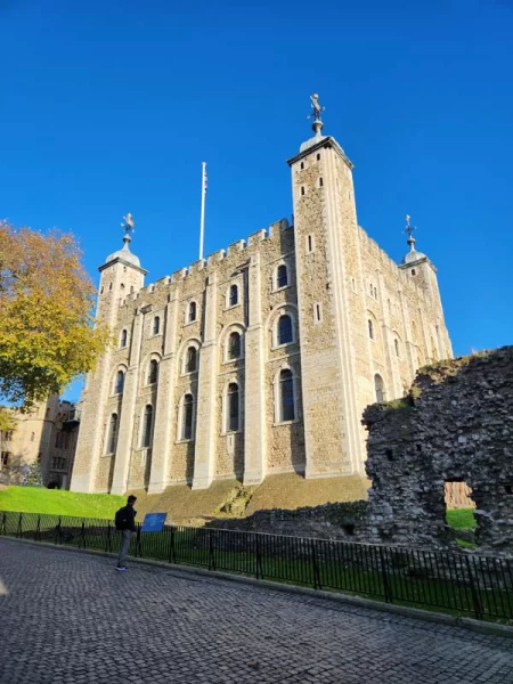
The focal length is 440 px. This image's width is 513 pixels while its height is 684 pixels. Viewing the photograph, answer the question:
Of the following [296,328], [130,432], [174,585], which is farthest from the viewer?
[130,432]

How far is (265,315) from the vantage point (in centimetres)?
2550

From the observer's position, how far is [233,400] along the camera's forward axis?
2581 centimetres

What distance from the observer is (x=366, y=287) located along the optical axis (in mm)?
25688

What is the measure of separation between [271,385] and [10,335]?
12652 mm

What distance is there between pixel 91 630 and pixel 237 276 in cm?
2365

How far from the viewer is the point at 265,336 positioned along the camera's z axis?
2505 cm

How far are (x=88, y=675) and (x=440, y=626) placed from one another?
5.08m

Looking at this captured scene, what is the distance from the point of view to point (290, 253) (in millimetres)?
25547

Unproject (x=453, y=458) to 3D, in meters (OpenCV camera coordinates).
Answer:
(4.45, 2.64, 10.05)

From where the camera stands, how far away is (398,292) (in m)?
30.5

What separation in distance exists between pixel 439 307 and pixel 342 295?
17.9m

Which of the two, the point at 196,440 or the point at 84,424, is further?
the point at 84,424

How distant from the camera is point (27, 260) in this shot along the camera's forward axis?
23.2m

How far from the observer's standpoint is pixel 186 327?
30344 millimetres

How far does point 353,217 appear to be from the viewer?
26047 mm

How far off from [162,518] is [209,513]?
795cm

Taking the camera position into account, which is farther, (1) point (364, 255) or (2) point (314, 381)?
(1) point (364, 255)

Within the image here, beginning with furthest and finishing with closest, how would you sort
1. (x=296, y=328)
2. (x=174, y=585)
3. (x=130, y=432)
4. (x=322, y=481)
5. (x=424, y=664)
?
(x=130, y=432)
(x=296, y=328)
(x=322, y=481)
(x=174, y=585)
(x=424, y=664)

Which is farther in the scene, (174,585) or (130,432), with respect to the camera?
(130,432)

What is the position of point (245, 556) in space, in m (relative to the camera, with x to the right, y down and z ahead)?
(-0.28, 5.56, 11.50)

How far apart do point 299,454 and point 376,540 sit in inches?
417

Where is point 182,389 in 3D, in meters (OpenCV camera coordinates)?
(-4.78, 3.07, 28.88)
